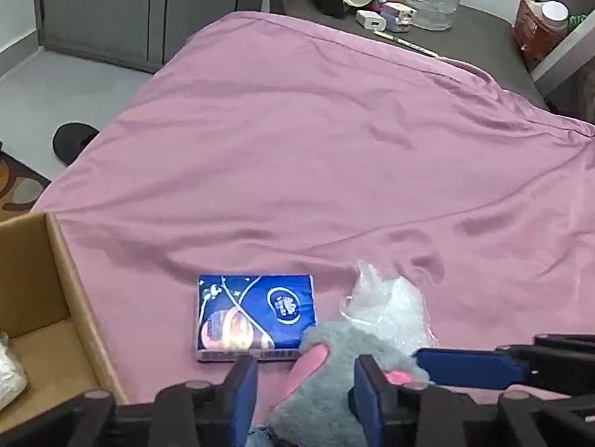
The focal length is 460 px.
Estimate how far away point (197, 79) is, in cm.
43.3
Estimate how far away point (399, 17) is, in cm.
69.1
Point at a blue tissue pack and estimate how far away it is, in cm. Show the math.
Location: (259, 317)
Edges: (197, 318), (315, 318)
Apparent size = 315 - 197 = 118 px
Actual size ≈ 7.1 cm
Depth = focal length × actual size / apparent size = 460 × 7.1 / 118 = 27.7 cm
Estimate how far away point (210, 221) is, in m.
0.326
